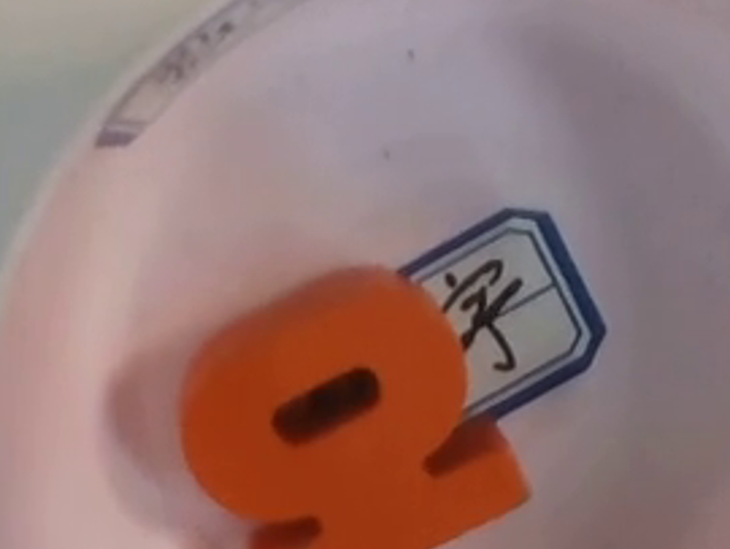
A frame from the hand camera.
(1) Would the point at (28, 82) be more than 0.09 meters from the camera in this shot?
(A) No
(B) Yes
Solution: (B)
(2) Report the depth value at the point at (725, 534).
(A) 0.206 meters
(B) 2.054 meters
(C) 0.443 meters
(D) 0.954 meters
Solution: (A)
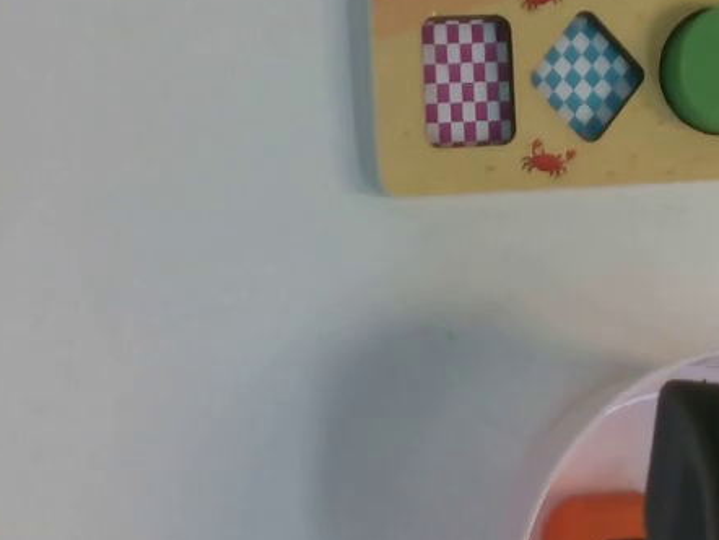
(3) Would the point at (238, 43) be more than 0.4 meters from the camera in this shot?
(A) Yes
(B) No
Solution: (B)
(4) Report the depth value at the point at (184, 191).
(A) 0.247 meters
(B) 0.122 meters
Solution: (A)
